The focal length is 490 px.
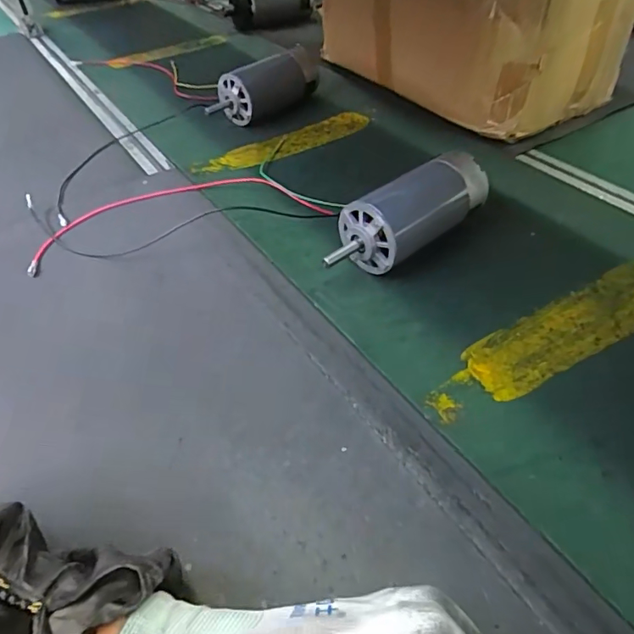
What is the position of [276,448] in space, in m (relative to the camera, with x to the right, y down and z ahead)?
(-0.032, 0.105, 0.393)

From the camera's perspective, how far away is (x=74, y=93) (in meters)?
0.962

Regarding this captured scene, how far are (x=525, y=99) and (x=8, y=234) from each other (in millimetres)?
723

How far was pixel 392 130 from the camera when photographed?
786 millimetres

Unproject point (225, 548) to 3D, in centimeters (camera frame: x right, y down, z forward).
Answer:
(-6.4, 16.2, 34.4)

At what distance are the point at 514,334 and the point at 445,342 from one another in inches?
2.72

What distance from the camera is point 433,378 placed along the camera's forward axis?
433mm

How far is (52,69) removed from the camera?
1.056m

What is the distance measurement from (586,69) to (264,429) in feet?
2.330

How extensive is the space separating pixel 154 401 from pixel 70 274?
0.229 metres

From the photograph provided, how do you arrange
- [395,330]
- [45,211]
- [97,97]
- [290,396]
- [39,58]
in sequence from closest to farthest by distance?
[290,396]
[395,330]
[45,211]
[97,97]
[39,58]

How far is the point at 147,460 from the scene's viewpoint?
396mm

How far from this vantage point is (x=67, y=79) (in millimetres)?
1015

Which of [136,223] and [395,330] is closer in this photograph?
[395,330]

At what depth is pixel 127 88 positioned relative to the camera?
101.2 centimetres

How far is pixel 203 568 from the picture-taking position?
1.099ft

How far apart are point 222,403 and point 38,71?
103.5cm

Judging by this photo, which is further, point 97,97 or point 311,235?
point 97,97

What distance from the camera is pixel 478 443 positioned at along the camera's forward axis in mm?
386

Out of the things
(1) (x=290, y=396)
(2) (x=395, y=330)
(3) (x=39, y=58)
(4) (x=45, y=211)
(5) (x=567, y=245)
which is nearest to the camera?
(1) (x=290, y=396)

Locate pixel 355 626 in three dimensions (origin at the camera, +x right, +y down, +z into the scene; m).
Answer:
(0.017, 0.138, 0.219)

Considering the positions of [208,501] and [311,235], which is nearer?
[208,501]

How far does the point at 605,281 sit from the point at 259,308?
36.4 centimetres
